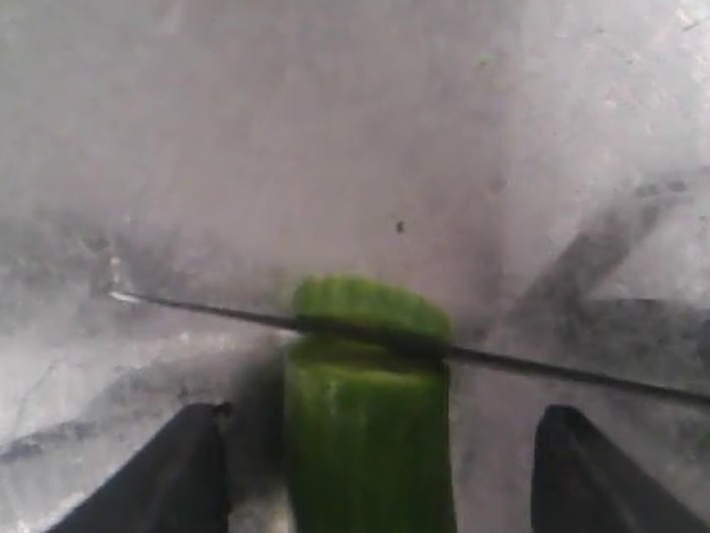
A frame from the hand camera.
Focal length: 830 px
Query: distance camera the spot at pixel (483,53)
In inches, please. Roughly is fine.
Result: 6in.
Query: Please estimate how far the spot at pixel (489,459) lies from the spot at pixel (545,306). In inches, please. Roughly is fine.
Result: 1in.
Query: What's the z-distance of the spot at pixel (86,361) from the camera (inches)? Roughly is fine.
Result: 5in.
Query: i need the depth for the spot at pixel (64,297)
In inches, please. Roughly is fine.
Result: 5in.
Query: closer one? the spot at pixel (626,510) / the spot at pixel (290,184)
Result: The spot at pixel (626,510).
